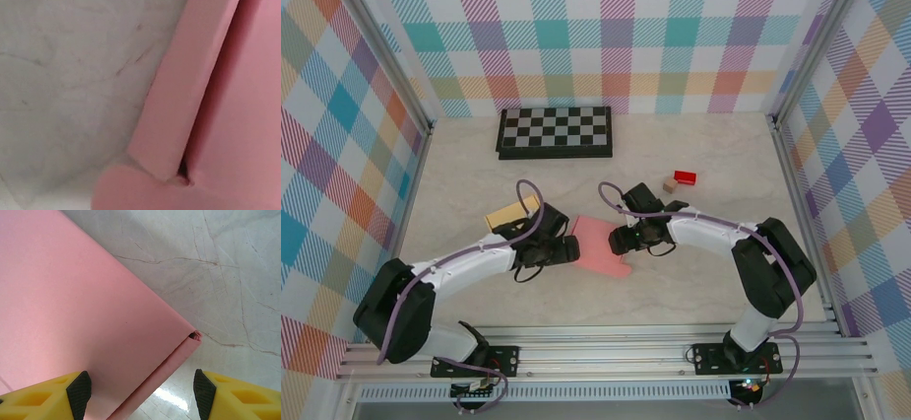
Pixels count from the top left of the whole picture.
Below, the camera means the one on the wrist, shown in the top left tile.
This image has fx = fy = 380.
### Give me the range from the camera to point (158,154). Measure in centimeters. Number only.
11.2

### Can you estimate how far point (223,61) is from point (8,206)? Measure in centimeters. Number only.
8.7

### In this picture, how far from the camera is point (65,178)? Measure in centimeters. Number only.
13.4

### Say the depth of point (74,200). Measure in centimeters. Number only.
13.6

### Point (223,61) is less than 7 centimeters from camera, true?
nope

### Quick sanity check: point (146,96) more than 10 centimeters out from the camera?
yep

